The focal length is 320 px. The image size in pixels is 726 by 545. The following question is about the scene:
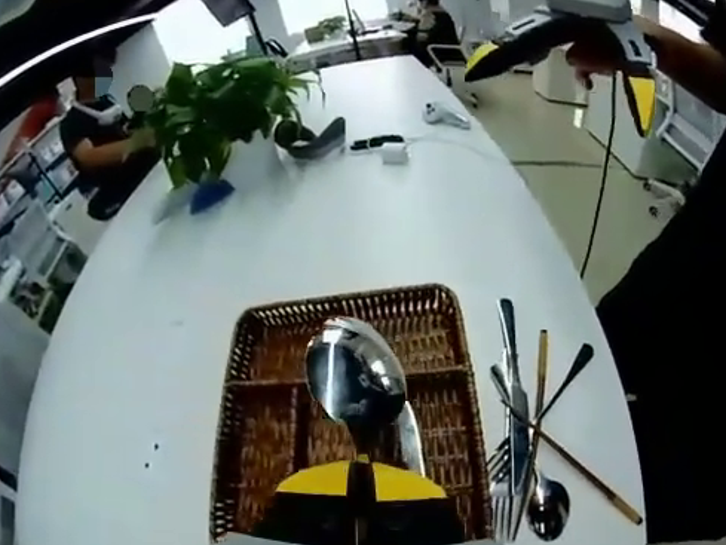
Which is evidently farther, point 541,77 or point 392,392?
point 541,77

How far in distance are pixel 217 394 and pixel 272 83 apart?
498 mm

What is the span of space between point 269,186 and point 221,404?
1.617ft

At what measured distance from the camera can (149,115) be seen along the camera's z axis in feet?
1.423

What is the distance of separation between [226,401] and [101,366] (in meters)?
0.379

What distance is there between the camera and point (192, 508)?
0.250m

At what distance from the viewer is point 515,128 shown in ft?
6.982

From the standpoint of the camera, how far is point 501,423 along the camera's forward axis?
0.267 metres

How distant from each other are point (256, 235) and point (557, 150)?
2.246 m

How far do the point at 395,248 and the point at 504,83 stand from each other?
12.211 ft

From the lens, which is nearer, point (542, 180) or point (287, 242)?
point (287, 242)

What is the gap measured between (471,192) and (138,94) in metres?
2.483

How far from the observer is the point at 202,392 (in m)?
0.354

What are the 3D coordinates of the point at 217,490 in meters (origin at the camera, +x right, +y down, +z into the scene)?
(-0.146, 0.209, 0.228)

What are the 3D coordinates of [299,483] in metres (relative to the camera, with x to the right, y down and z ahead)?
(-0.020, 0.063, 0.078)

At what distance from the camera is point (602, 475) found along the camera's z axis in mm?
198

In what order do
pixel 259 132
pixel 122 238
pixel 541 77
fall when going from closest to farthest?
pixel 259 132 → pixel 122 238 → pixel 541 77

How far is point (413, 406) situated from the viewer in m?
0.293

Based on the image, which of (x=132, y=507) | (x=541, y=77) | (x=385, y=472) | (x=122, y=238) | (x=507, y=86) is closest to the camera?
(x=385, y=472)

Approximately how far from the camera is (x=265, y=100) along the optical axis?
18.33 inches

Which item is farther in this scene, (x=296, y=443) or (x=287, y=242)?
(x=287, y=242)

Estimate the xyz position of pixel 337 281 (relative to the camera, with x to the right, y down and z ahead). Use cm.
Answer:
(-3.4, 1.2, 43.0)

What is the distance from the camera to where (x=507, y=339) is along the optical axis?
32.4 cm
